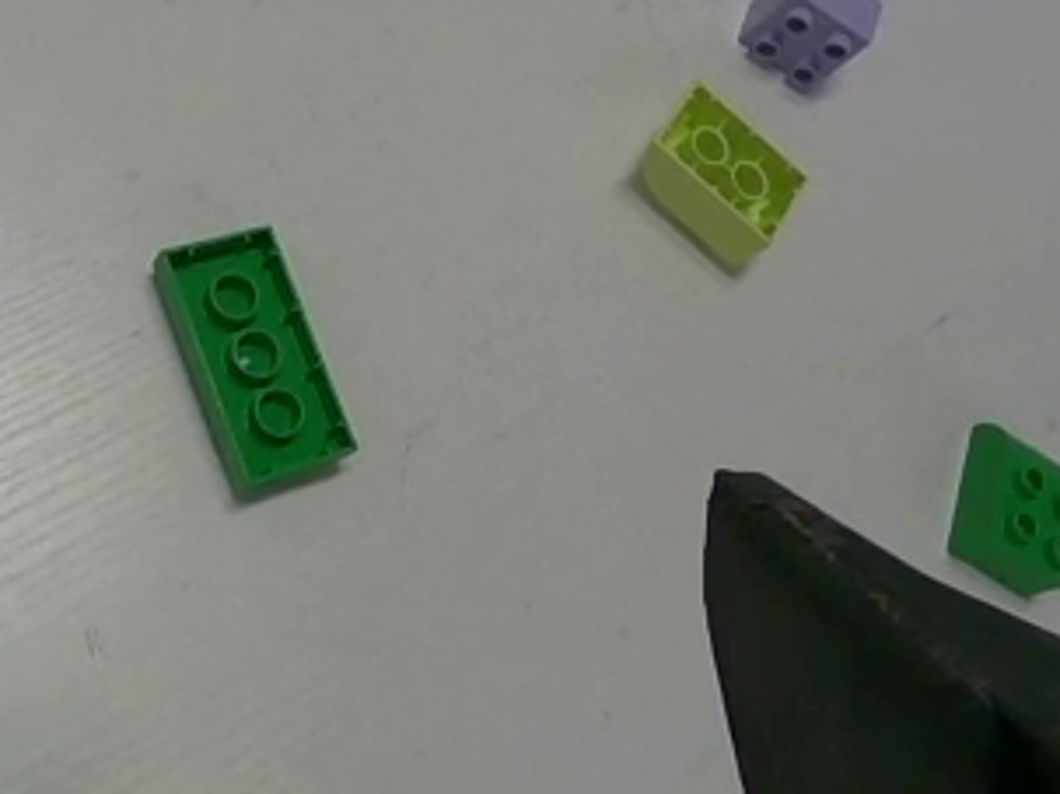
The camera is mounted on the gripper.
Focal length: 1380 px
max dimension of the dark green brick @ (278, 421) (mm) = 65
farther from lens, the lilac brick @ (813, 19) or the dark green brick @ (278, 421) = lilac brick
